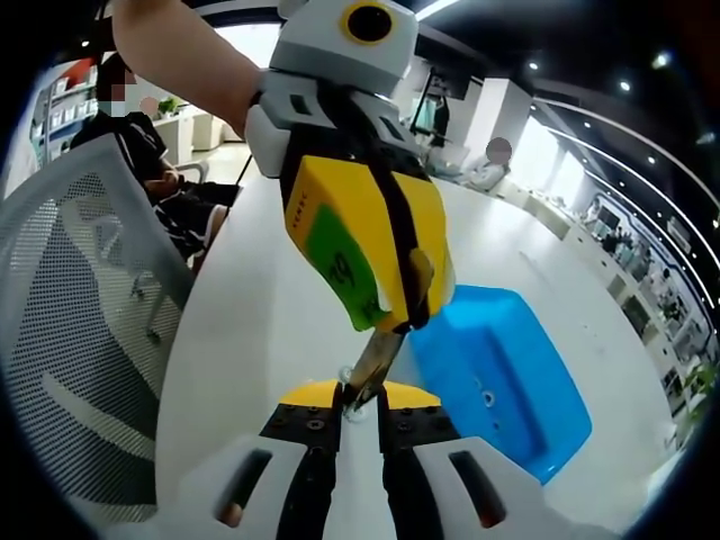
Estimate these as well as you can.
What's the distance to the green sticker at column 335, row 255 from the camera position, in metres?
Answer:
0.059 metres
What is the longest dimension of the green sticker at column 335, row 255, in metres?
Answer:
0.030 metres
